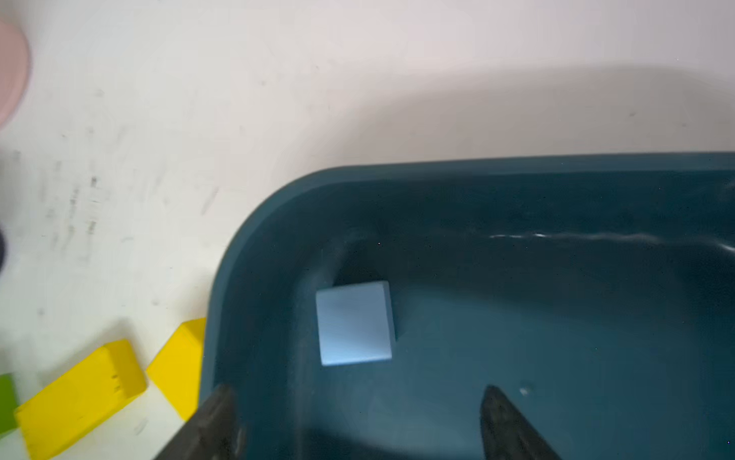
Question: If I'm looking through this camera, how far away is the surface at <473, 22>?
Answer: 18.9 centimetres

Question: i need the depth for the surface at <489, 78>
Answer: 18.3 centimetres

Question: Give me the depth of the surface at <168, 149>.
Answer: 20.4 centimetres

Question: I want to know how far the surface at <413, 447> is from the camera.
Answer: 16.4 centimetres

Question: Distance of the surface at <117, 445> from the lens?
Answer: 18.7 centimetres

Question: How far back from the lens is the surface at <676, 28>?
Answer: 17.4 centimetres

